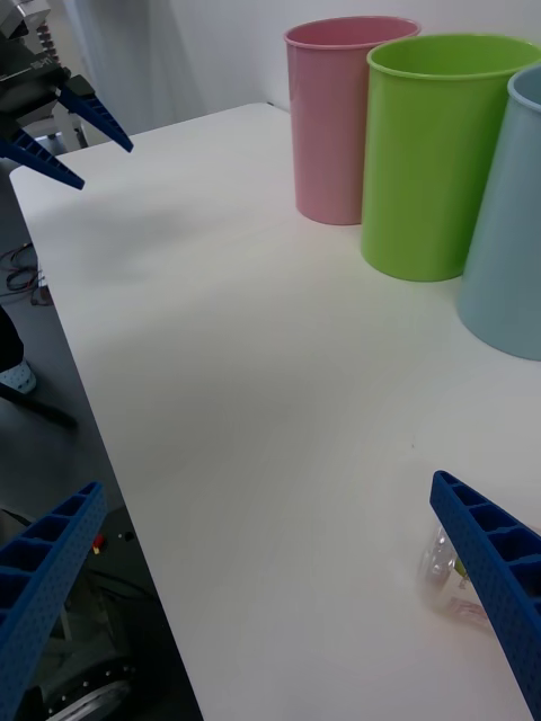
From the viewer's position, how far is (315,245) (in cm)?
61.0

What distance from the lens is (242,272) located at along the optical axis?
1.899ft

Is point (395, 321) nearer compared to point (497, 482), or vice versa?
point (497, 482)

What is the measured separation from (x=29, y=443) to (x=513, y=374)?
5.193 ft

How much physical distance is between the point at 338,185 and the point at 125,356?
1.196 ft

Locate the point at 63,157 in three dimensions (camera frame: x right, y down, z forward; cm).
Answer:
(-42.3, -43.3, 91.8)

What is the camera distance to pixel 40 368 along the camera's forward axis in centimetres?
181.2

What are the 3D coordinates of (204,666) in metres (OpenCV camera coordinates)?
(-0.040, 0.196, 0.283)

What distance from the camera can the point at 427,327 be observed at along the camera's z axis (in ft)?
1.576

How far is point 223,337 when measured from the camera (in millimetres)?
495

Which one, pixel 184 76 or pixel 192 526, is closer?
pixel 192 526

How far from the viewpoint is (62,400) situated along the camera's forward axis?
167.8 cm

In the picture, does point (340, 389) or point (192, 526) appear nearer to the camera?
point (192, 526)

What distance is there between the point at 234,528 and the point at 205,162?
2.329 feet

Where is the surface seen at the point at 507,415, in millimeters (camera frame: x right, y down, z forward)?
(217, 46, 395)

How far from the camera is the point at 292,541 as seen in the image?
1.095 feet

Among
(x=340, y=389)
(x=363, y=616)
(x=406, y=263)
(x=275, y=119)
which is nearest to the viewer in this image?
(x=363, y=616)

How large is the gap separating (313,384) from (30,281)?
2255 mm

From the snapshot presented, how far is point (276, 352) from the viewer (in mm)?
473

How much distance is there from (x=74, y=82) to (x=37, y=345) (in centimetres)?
160.3

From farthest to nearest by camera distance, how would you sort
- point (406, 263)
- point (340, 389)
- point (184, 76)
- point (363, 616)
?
point (184, 76)
point (406, 263)
point (340, 389)
point (363, 616)

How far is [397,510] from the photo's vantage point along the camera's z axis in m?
0.343

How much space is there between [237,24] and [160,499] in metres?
1.148
